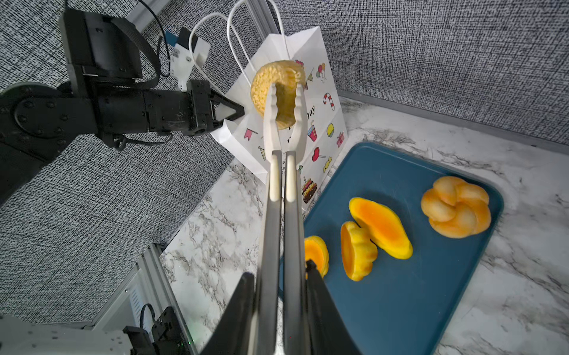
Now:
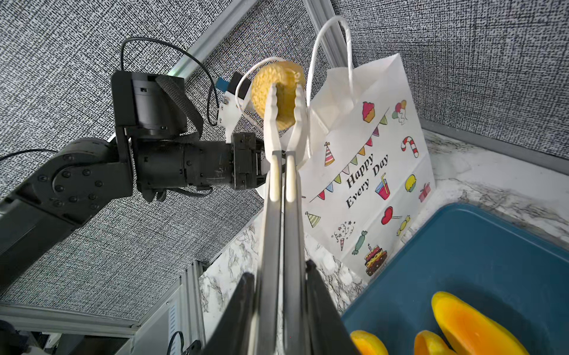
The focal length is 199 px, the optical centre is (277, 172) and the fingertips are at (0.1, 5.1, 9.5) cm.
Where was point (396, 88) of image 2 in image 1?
[318, 52]
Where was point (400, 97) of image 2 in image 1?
[321, 60]
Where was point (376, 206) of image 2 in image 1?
[307, 146]
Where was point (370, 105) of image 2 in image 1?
[301, 63]
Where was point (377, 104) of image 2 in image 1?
[305, 64]
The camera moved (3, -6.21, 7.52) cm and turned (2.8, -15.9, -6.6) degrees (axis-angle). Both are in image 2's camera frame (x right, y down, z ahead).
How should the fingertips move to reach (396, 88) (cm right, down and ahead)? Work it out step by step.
In image 1: (318, 52)
Lens distortion: small, but non-square pixels can throw off triangulation
Depth ≈ 25.2 cm
Right of the camera ≈ 15.2 cm
Down from the camera ≈ -9.9 cm
Offset = (right, down, depth) - fingertips = (15.2, -9.9, 25.2) - (0.1, 5.1, 9.5) = (15.1, -15.0, 15.7) cm
Between the fingers? no
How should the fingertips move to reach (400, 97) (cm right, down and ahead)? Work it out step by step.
In image 1: (321, 60)
Lens distortion: small, but non-square pixels can throw off triangulation
Depth ≈ 25.9 cm
Right of the camera ≈ 16.0 cm
Down from the camera ≈ -9.1 cm
Offset = (right, down, depth) - fingertips = (16.0, -9.1, 25.9) - (0.1, 5.1, 9.5) = (15.9, -14.2, 16.4) cm
Between the fingers? no
